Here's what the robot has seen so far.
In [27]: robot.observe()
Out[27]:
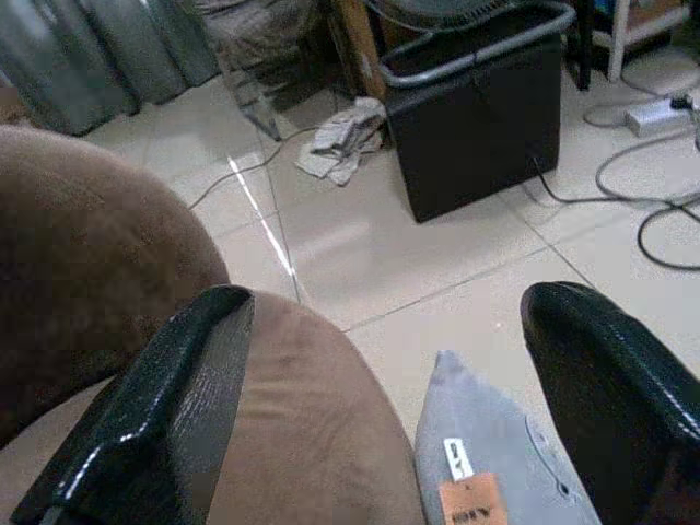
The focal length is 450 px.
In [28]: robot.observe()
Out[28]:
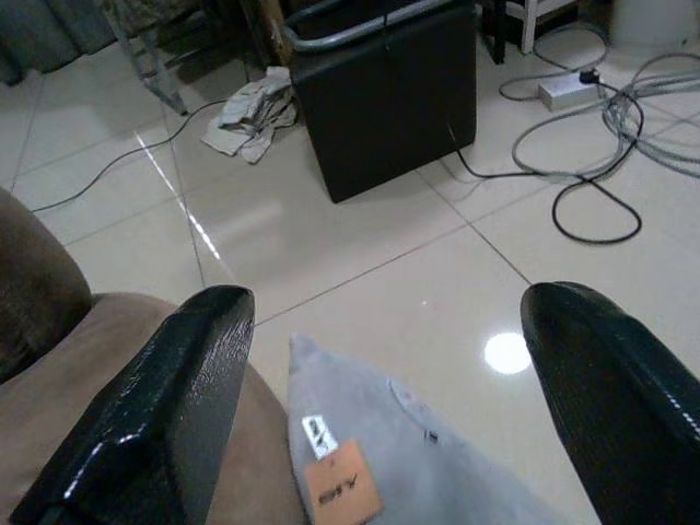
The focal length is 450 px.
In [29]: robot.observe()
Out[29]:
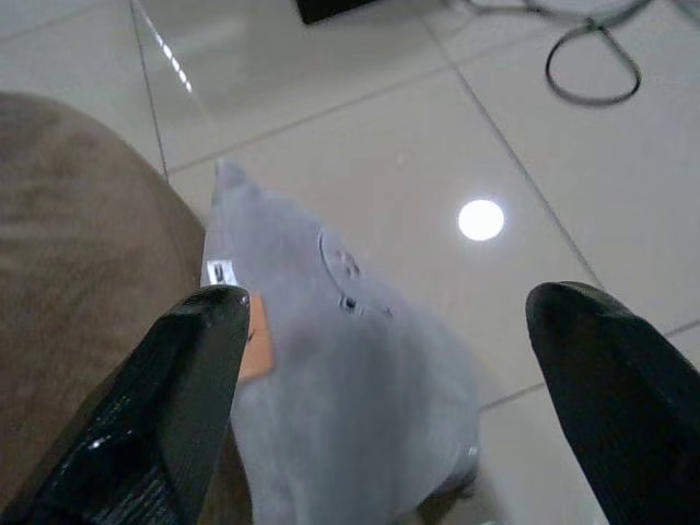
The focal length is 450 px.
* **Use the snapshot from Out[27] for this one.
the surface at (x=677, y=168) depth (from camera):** 95.9cm
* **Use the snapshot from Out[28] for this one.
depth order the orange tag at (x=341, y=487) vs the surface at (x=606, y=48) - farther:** the surface at (x=606, y=48)
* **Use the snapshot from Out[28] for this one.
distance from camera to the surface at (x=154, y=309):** 43.6cm
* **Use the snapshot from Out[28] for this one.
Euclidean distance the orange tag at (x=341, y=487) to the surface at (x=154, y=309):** 26.1cm
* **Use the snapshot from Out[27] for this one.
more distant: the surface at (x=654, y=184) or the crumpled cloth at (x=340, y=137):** the crumpled cloth at (x=340, y=137)
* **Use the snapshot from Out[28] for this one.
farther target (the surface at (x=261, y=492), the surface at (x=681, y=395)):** the surface at (x=261, y=492)
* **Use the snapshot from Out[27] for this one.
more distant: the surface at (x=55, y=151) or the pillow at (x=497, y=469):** the surface at (x=55, y=151)
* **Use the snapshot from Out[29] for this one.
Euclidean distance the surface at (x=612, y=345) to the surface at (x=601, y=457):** 2.0cm
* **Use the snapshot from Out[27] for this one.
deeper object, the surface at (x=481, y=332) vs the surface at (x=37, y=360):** the surface at (x=481, y=332)
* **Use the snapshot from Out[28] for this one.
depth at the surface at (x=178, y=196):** 116.3cm
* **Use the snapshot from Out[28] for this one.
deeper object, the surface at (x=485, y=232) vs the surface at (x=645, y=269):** the surface at (x=485, y=232)
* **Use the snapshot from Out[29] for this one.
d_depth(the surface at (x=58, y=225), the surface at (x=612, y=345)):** 22.6cm
